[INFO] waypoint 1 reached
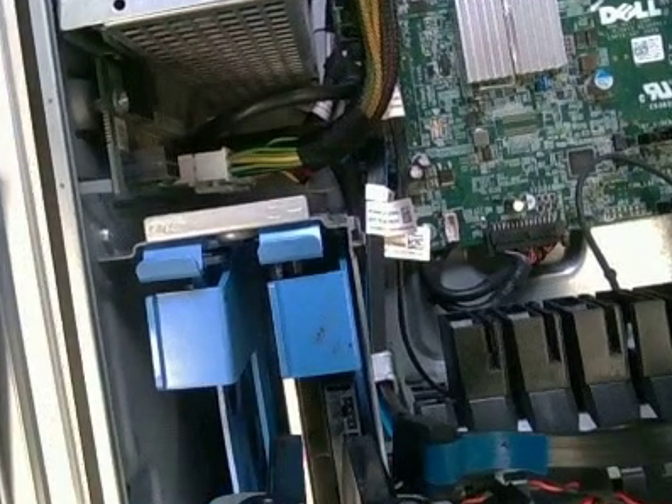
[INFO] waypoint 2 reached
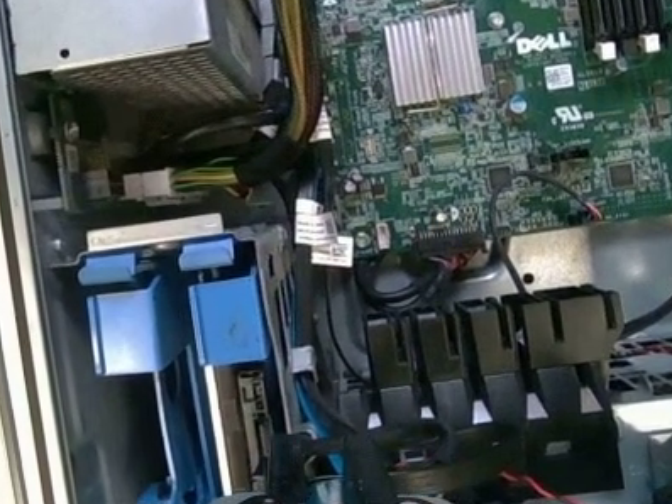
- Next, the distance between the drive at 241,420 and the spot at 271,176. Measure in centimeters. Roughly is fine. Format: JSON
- {"answer_cm": 10}
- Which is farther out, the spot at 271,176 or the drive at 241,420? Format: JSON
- {"answer": "spot at 271,176"}
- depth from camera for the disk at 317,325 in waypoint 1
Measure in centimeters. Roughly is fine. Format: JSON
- {"answer_cm": 18}
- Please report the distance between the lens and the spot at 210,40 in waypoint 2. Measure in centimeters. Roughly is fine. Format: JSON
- {"answer_cm": 19}
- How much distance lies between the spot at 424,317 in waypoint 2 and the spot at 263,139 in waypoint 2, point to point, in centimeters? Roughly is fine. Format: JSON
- {"answer_cm": 11}
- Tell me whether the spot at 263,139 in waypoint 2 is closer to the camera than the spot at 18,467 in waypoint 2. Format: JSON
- {"answer": true}
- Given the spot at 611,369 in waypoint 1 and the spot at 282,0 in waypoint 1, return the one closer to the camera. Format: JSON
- {"answer": "spot at 282,0 in waypoint 1"}
